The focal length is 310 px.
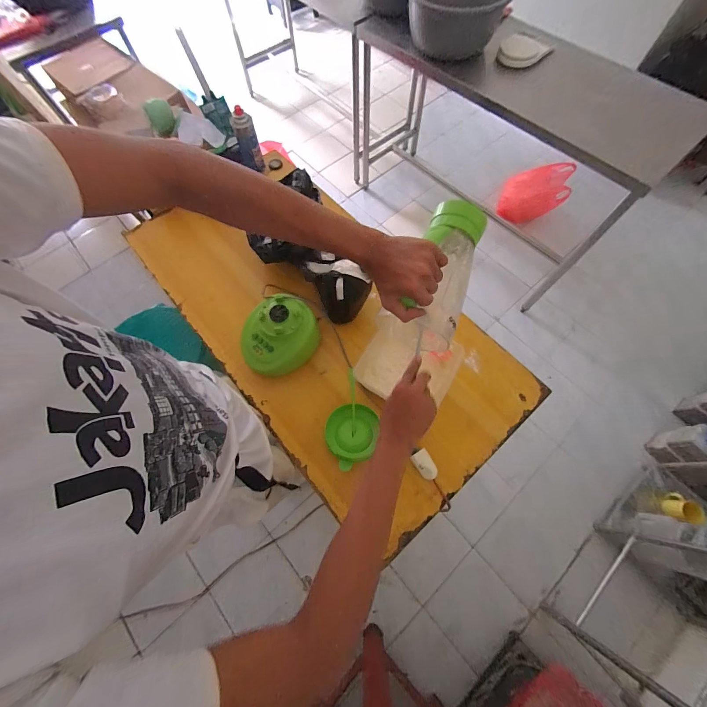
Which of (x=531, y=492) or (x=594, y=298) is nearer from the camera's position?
(x=531, y=492)

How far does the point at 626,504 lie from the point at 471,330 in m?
1.111

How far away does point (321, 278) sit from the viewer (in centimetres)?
75.9

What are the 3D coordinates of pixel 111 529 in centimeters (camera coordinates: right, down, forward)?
(-17.6, 12.8, 22.8)

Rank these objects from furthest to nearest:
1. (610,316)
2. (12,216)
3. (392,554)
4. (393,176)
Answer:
(393,176)
(610,316)
(392,554)
(12,216)

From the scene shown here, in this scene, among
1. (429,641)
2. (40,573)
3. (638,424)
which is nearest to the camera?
(40,573)

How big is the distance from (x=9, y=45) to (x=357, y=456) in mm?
1965

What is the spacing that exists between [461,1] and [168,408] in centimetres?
162.2

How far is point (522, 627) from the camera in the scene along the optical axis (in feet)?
3.581

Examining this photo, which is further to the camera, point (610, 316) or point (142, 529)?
point (610, 316)

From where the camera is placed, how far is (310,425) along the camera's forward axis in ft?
2.476

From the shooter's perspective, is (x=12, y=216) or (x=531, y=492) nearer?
(x=12, y=216)

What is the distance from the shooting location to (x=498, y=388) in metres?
0.770

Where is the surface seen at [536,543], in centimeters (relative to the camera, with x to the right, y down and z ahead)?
(73.9, 76.7, 126.5)

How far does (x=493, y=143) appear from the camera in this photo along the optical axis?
6.431 ft

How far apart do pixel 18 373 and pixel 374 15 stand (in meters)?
1.891

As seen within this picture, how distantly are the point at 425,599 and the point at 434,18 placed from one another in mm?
2176

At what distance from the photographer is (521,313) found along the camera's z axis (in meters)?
1.616

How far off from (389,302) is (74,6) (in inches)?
77.82

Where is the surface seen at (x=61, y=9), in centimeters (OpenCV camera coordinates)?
(-119.1, -140.6, 127.7)

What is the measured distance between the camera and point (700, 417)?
4.370 feet

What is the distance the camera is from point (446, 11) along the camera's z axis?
44.19 inches

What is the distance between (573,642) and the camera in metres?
1.015
